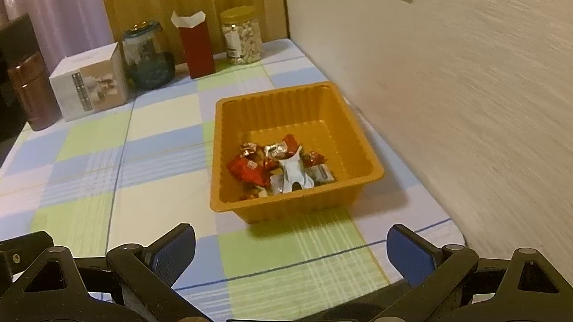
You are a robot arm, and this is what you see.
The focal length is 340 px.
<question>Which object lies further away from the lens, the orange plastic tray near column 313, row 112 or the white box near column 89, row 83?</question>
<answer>white box</answer>
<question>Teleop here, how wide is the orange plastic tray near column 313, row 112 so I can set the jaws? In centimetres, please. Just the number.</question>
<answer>21.0</answer>
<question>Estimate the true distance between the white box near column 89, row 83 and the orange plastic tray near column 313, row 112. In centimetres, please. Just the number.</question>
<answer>55.2</answer>
